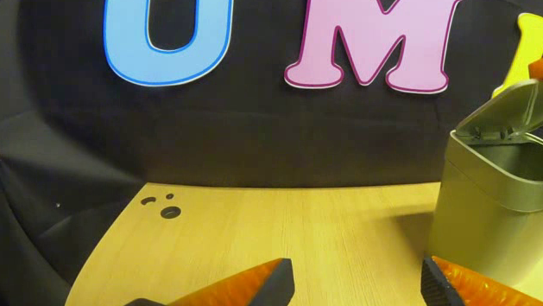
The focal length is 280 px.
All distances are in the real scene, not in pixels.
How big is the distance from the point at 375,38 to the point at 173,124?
46.0 centimetres

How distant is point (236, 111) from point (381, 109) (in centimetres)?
30.0

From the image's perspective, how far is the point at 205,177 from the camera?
691 millimetres

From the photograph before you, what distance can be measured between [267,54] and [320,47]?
99mm

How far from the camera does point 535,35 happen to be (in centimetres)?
38.3

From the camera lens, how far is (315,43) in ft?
1.503

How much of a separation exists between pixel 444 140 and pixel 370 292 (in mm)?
431

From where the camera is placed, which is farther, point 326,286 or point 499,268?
point 326,286

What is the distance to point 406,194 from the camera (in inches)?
24.89

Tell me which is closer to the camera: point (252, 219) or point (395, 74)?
point (395, 74)

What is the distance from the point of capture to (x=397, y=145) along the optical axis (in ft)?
1.922

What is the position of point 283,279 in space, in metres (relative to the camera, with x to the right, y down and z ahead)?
(0.002, 0.075, 0.133)

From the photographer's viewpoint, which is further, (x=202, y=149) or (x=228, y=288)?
(x=202, y=149)

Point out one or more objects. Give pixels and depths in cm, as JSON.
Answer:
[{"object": "wooden table", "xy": [312, 237], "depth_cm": 53.3}, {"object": "pale green bin", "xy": [506, 211], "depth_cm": 23.0}]

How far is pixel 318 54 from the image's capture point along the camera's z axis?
0.470 m

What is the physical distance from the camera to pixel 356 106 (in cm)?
53.3

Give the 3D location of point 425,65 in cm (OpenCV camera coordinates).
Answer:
(30.0, -20.3, 46.7)

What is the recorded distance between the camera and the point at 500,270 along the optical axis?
0.885ft
